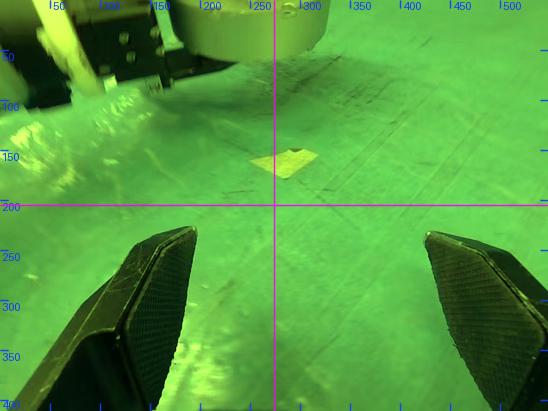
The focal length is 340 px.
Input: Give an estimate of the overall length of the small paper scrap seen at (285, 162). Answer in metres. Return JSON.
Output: {"answer_m": 0.028}
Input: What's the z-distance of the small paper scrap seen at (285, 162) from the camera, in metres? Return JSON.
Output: {"answer_m": 0.180}
